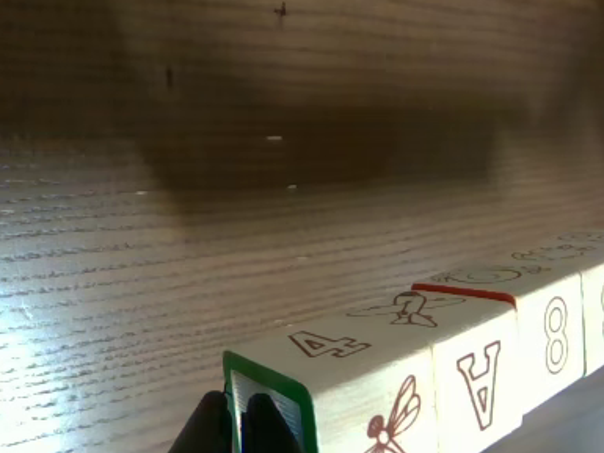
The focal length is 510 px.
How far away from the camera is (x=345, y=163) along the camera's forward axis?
177mm

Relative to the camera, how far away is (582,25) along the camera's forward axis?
0.776 feet

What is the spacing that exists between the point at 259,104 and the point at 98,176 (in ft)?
0.168

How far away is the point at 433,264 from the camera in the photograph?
22.5 cm

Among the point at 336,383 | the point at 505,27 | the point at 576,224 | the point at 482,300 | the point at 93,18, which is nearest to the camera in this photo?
the point at 336,383

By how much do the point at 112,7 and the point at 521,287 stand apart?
12.4cm

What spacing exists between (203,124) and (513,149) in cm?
15.1

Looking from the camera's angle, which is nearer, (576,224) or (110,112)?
(110,112)

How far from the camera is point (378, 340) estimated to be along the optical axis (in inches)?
4.37

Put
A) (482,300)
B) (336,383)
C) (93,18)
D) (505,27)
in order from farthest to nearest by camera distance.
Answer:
(505,27)
(482,300)
(93,18)
(336,383)

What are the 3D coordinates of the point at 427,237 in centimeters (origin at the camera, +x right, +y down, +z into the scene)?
(5.0, 0.5, 21.6)

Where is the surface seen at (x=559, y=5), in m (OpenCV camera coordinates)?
(0.103, -0.090, 0.222)

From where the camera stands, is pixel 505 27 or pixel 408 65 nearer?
pixel 408 65

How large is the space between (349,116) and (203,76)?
5.5cm

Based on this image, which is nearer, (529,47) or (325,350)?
(325,350)

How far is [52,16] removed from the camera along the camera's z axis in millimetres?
110

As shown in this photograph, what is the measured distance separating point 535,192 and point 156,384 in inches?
7.73

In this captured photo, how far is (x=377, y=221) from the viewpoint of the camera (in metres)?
0.196

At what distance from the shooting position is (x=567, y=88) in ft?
0.803

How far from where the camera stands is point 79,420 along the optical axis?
14.4 centimetres

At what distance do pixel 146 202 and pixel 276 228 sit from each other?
4.6cm

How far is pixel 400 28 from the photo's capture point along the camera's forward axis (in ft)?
0.570

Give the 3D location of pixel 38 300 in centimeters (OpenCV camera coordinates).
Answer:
(-6.9, 1.9, 12.6)
